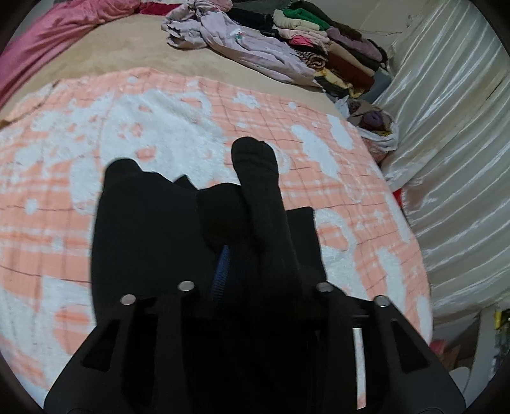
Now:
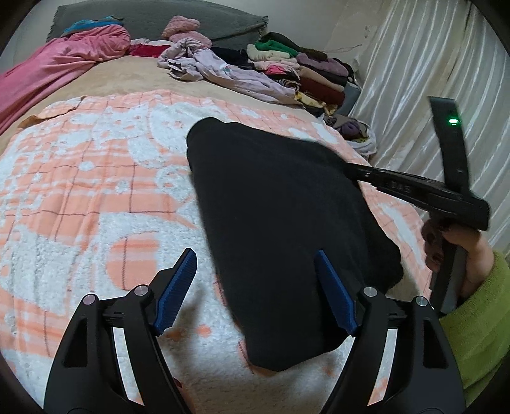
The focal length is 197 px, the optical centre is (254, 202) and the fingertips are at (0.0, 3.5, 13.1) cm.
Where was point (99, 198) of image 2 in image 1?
[39, 257]
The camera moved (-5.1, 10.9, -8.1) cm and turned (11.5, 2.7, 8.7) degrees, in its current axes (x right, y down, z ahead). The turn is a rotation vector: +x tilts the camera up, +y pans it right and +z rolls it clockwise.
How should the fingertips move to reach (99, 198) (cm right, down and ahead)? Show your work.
Match in image 1: (39, 257)
Lens distortion: too large to triangulate
Depth: about 15.3 cm
Right of the camera: about -15.7 cm
Down from the camera: about -0.4 cm
Offset = (right, down, depth) - fingertips = (-15.7, -0.4, 15.3) - (0.0, 3.5, 13.1) = (-15.7, -3.9, 2.2) cm
Between the fingers? no
